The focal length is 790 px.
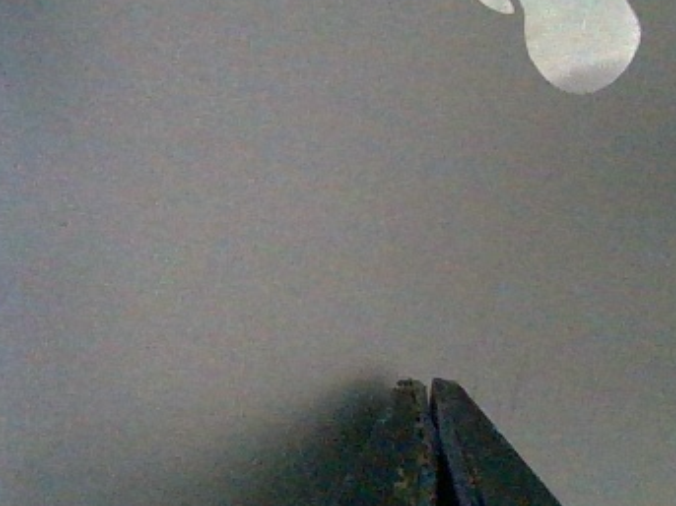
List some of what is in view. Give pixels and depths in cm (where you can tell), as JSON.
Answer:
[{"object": "logo", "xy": [568, 6]}, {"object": "lid", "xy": [205, 142], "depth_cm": 9.6}]

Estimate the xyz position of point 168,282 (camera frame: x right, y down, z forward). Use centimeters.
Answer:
(-2.0, 0.3, 9.3)

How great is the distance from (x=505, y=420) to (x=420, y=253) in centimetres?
2.7

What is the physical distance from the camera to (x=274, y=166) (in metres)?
0.100

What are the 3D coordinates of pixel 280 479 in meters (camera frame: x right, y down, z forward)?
(-0.007, 0.028, 0.096)

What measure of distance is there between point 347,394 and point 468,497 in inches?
1.05

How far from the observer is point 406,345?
0.345 ft

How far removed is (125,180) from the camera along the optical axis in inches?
3.60

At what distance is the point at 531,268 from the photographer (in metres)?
0.115

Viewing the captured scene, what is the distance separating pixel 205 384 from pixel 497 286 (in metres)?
0.044

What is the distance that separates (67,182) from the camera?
8.8 cm

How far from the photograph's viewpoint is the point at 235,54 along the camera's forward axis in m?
0.098

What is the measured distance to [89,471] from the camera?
0.087 m

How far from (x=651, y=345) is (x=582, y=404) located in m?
0.018

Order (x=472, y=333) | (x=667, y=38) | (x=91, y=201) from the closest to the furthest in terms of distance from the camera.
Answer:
(x=91, y=201) → (x=472, y=333) → (x=667, y=38)

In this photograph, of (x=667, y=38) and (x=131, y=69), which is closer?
(x=131, y=69)

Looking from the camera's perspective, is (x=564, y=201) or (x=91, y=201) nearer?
(x=91, y=201)

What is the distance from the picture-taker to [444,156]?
110mm
